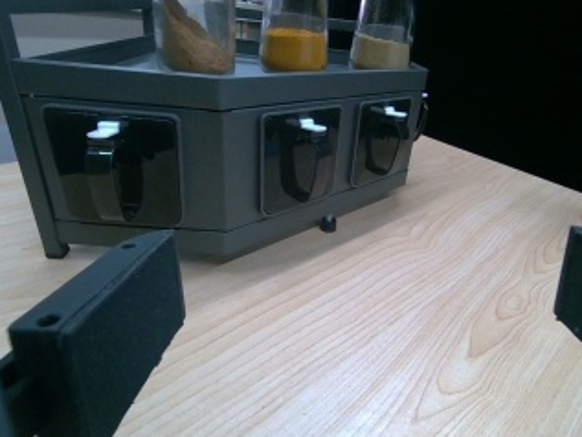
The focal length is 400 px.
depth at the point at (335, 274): 351 millimetres
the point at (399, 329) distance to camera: 293 millimetres
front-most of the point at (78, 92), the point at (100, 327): The point at (100, 327)
